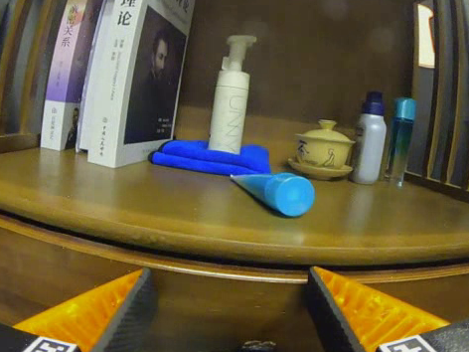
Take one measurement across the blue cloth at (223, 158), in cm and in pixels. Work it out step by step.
True span ≈ 12.8 cm
Endpoints: (153, 152), (268, 162)
Span in the image = √((268 - 153)² + (162 - 152)²) = 115 px
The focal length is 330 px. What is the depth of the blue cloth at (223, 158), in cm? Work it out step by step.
Depth = focal length · true span / span in the image = 330 · 12.8 / 115 = 36.7 cm
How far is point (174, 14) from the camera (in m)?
0.370
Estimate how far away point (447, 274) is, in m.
0.146
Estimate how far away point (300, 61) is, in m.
0.503
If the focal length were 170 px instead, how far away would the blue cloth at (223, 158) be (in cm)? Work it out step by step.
Depth = focal length · true span / span in the image = 170 · 12.8 / 115 = 18.9 cm
